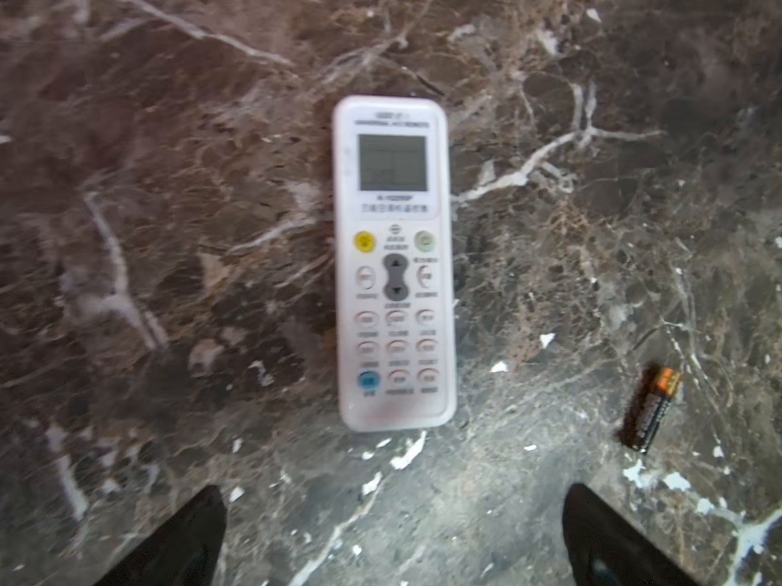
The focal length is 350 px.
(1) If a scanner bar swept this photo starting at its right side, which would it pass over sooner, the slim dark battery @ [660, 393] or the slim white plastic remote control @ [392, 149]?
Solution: the slim dark battery
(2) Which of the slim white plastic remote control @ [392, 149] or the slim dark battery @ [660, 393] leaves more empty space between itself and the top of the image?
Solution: the slim dark battery
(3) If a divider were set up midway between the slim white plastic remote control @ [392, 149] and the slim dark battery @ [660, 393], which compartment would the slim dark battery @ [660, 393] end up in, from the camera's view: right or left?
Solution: right
